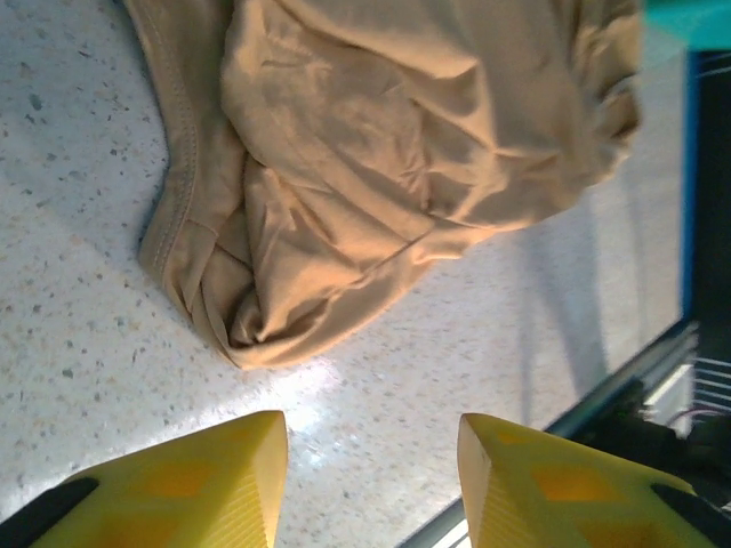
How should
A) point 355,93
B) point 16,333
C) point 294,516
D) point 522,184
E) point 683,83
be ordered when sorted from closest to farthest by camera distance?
1. point 16,333
2. point 355,93
3. point 294,516
4. point 522,184
5. point 683,83

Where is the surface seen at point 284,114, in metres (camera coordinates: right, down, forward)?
(-0.037, -0.072, 0.202)

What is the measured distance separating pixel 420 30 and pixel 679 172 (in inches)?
20.75

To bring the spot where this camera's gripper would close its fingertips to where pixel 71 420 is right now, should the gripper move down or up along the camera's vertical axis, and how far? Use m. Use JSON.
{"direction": "down", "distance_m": 0.026}

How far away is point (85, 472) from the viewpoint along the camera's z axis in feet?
0.217

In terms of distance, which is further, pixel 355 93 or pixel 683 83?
pixel 683 83

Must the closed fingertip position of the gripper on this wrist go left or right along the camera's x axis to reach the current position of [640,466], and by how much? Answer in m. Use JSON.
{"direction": "right", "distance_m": 0.041}

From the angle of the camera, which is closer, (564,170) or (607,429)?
(564,170)

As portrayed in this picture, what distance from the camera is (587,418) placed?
1.579 feet

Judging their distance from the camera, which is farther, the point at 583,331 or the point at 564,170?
the point at 583,331

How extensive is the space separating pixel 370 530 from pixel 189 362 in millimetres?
175

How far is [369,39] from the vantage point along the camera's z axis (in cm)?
22.3

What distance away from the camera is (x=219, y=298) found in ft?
0.655

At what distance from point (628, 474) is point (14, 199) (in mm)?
202

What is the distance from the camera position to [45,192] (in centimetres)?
16.7

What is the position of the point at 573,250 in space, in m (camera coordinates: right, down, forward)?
(0.201, -0.022, 0.427)

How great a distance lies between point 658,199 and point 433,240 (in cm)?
43.3

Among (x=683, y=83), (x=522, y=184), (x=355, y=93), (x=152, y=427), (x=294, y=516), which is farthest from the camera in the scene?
(x=683, y=83)

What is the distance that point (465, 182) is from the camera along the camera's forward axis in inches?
11.26

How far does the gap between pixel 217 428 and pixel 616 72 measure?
48.1 cm

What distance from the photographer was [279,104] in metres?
0.201

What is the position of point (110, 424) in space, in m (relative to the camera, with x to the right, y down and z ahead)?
(-0.109, 0.065, 0.189)

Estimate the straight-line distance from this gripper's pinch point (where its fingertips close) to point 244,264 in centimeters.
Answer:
13.1

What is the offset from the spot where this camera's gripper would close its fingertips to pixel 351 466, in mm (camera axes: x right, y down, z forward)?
(-10, 86, 183)

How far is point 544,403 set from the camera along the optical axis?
0.419 m

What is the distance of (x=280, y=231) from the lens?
205mm

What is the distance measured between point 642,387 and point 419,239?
465mm
